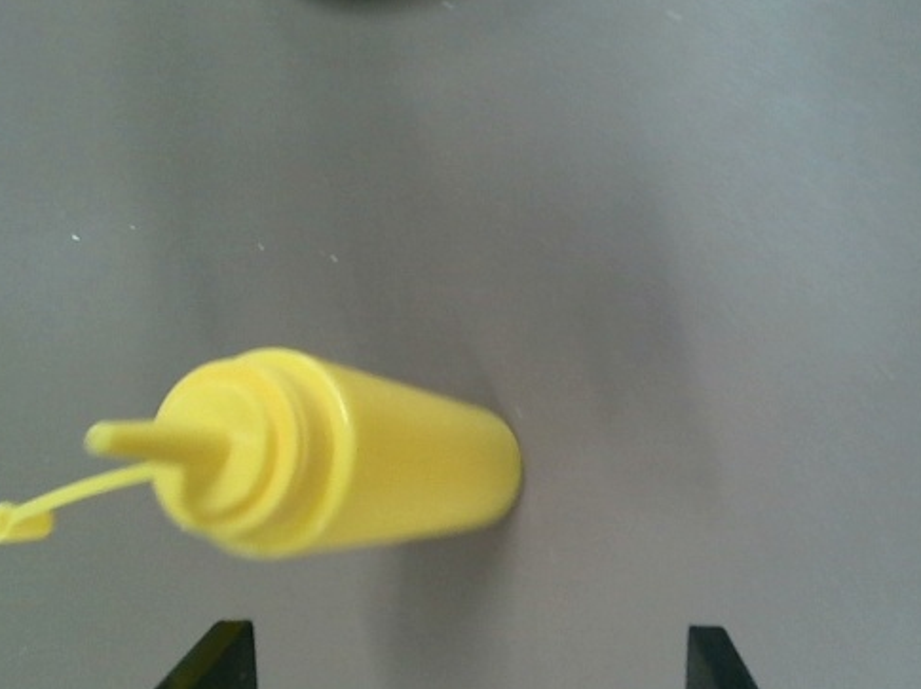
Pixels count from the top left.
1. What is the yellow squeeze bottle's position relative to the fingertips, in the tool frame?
4.0 cm to the left, 4.5 cm up and 0.9 cm back
